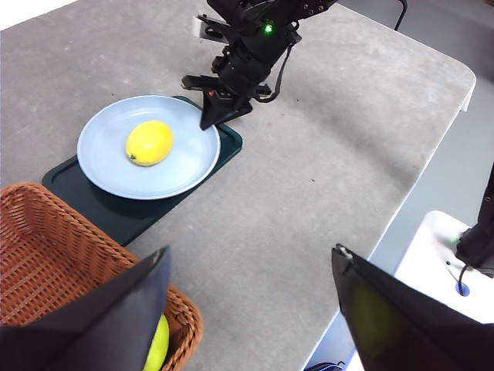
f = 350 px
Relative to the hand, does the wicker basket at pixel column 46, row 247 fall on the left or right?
That's left.
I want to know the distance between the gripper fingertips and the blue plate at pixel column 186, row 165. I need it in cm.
The blue plate at pixel column 186, row 165 is 40.9 cm away.
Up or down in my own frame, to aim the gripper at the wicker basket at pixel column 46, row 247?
Go down.
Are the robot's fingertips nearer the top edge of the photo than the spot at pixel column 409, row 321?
Yep.
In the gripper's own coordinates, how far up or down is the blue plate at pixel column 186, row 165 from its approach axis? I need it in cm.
Shift 8.4 cm down.
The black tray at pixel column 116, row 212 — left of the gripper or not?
Yep
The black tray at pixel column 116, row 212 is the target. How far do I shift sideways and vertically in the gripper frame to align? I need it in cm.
Shift 18.2 cm left and 12.7 cm down.
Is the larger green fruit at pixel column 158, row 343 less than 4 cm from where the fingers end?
Nope
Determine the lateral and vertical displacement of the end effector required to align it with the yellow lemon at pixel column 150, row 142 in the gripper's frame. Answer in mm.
It's 143 mm left and 44 mm down.
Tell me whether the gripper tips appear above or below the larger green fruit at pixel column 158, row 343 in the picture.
In the picture, the gripper tips are above the larger green fruit at pixel column 158, row 343.
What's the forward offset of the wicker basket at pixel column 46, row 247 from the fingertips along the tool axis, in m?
It's 0.261 m.
